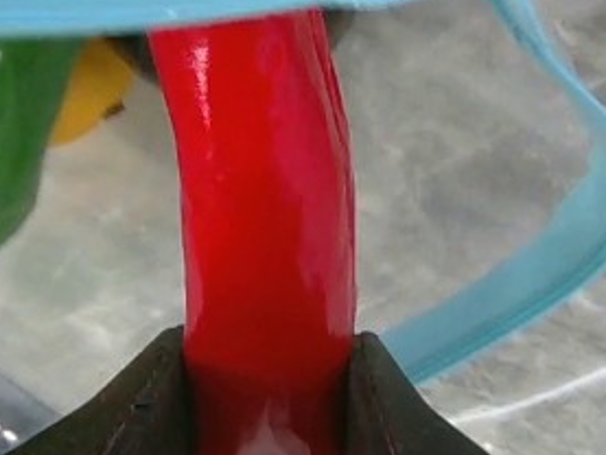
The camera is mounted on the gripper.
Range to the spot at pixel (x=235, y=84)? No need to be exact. about 11 centimetres
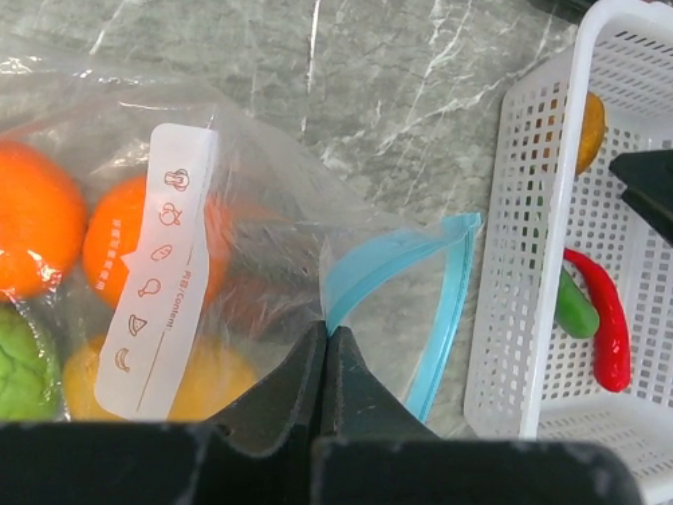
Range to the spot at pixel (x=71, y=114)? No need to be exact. about 28 centimetres
